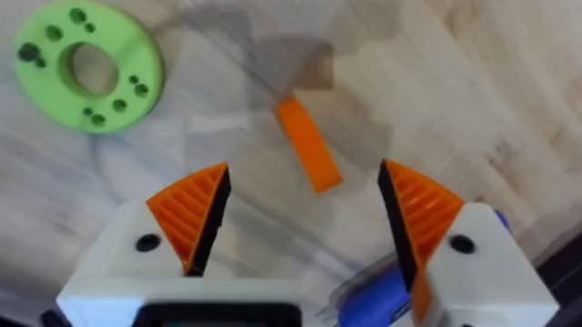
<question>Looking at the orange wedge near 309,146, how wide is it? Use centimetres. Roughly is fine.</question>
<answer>Just about 2 cm.</answer>
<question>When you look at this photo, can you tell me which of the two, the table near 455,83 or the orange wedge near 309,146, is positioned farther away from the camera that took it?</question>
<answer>The table is further.</answer>
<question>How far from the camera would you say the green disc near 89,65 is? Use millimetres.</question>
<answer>236 mm, roughly.</answer>
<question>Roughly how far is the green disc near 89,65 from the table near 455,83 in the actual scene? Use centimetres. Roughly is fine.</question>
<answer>It comes to 30 cm.</answer>
